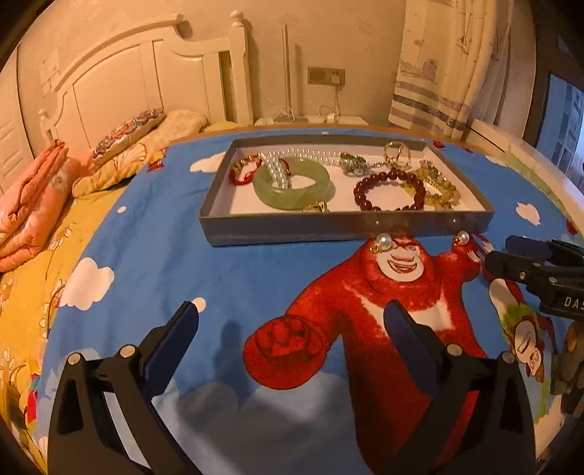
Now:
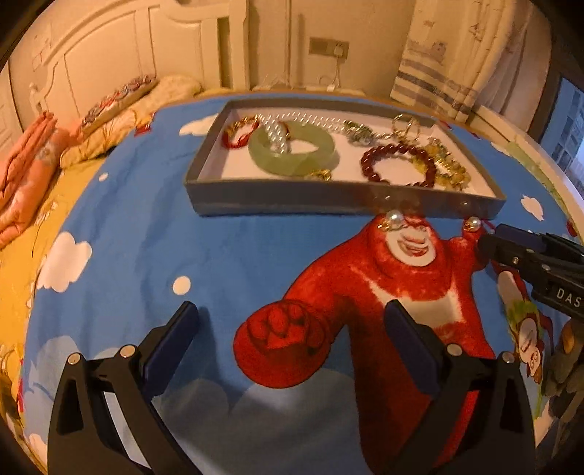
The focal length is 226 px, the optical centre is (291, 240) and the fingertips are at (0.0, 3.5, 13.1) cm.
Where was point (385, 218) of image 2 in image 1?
[375, 242]
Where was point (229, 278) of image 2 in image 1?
[239, 298]
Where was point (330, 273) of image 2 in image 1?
[326, 291]
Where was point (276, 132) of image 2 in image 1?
[277, 169]
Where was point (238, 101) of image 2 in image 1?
[242, 139]
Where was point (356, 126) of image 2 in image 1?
[350, 157]
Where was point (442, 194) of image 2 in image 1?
[431, 214]
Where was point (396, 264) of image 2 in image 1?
[386, 281]
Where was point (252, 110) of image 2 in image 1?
[255, 148]
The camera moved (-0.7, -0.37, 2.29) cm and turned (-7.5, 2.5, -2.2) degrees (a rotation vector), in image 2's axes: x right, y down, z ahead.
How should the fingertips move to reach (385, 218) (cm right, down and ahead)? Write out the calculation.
Match in image 1: (375, 242)
Lens distortion: small
Corrected for the turn = (375, 242) rotated by (7.5, -2.5, 2.2) degrees = (365, 215)
Shift in x = 365 − 385 = -20 px
Pixels from centre = 365 − 291 = 74 px
Depth = (focal length × move right − pixels from centre × move ahead) ÷ shift = (226 × (-0.7) − 74 × 2.29) ÷ (-20) = (-158.2 − 169.46) ÷ (-20) = -327.66 ÷ (-20) = 16.4 cm
Right of the camera ≈ 7.3 cm
Down from the camera ≈ -1.7 cm
Offset = (right, down, depth) − fingertips = (7.3, -1.7, 16.4) − (0.0, 3.5, 13.1) = (7.3, -5.2, 3.3) cm
Between the fingers? no
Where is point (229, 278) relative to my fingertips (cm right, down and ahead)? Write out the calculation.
Match in image 1: (239, 298)
Lens distortion: small
Corrected for the turn = (239, 298) rotated by (7.5, -2.5, 2.2) degrees = (228, 266)
Shift in y = 266 − 278 = -12 px
Pixels from centre = 266 − 240 = 26 px
Depth = (focal length × move down − pixels from centre × move ahead) ÷ shift = (226 × (-0.37) − 26 × 2.29) ÷ (-12) = (-83.62 − 59.54) ÷ (-12) = -143.16 ÷ (-12) = 11.9 cm
Right of the camera ≈ -3.4 cm
Down from the camera ≈ 2.1 cm
Offset = (right, down, depth) − fingertips = (-3.4, 2.1, 11.9) − (0.0, 3.5, 13.1) = (-3.4, -1.4, -1.2) cm
Between the fingers? maybe
